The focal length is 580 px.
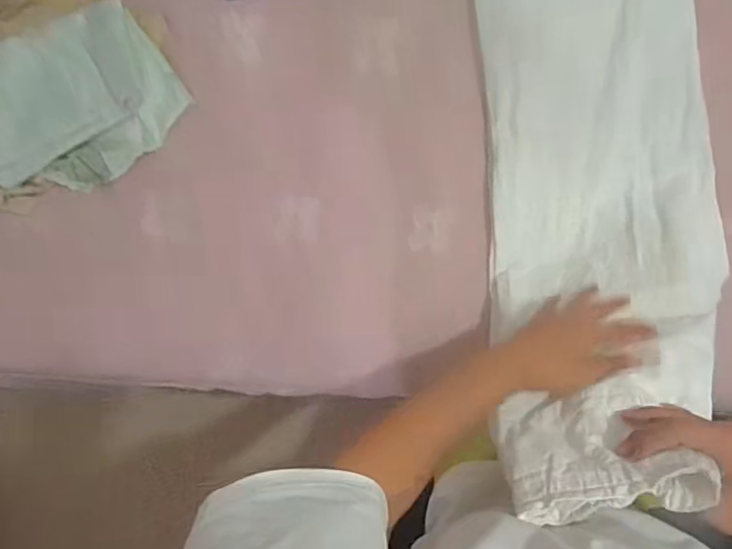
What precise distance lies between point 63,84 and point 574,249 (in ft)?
2.154

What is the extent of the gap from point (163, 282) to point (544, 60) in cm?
59.6

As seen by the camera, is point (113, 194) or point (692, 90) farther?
point (113, 194)

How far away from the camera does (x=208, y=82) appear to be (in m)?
0.825

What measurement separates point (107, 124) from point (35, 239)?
0.192 m

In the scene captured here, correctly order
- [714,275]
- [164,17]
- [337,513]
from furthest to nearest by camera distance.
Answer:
[164,17] → [714,275] → [337,513]

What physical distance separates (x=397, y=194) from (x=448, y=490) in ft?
1.312

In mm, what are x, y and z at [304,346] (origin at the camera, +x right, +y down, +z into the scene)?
(-83, 105, 842)

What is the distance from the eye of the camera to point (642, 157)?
712 mm

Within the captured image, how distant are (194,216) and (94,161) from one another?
0.441 ft

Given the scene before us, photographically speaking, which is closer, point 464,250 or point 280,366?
point 464,250

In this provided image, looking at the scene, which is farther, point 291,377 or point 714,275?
point 291,377

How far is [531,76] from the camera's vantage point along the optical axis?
0.736 meters

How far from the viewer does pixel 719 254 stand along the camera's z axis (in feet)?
2.050

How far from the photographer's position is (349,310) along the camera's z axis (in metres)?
0.803

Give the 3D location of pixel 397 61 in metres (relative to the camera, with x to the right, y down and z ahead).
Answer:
(0.047, -0.278, 0.806)

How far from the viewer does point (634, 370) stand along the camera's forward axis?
1.671ft

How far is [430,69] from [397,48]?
5.2 centimetres

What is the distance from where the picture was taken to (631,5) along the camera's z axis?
731 mm

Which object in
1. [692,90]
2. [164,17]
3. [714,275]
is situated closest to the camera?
[714,275]

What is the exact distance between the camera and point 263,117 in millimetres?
823

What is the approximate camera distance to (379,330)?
796mm

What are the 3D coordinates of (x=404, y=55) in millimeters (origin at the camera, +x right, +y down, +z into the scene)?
(55, -284, 803)
